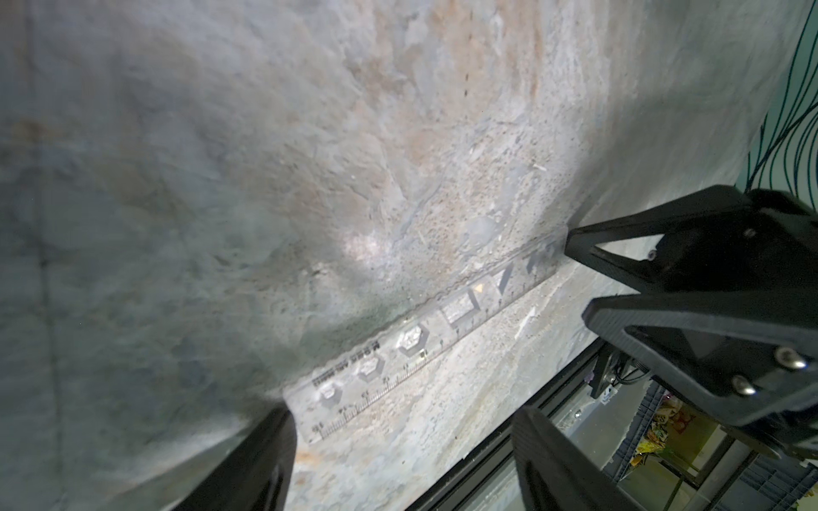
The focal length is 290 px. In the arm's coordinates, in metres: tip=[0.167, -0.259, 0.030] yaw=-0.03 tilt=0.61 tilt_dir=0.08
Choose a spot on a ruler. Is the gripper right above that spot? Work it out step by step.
Ruler: pixel (325, 400)
Going straight down, the gripper lands at: (368, 375)
Gap right in the image ≈ -0.018 m
Gap up in the image ≈ -0.002 m
Image right, in the arm's axes = (cos(yaw), sin(yaw)) = (cos(-0.03), sin(-0.03)) = (1.000, -0.030)
Image up, in the arm's axes = (-sin(yaw), cos(yaw)) = (0.030, 1.000)
Move = gap right × image right + gap up × image up = -0.018 × (1.000, -0.030) + (-0.002) × (0.030, 1.000) = (-0.018, -0.001) m
New position = tip + move = (0.167, -0.259) + (-0.018, -0.001) = (0.149, -0.260) m
Length of the move = √((-0.018)² + (-0.001)²) = 0.018 m
Lined up (within 0.02 m)? 0.018 < 0.02, so yes
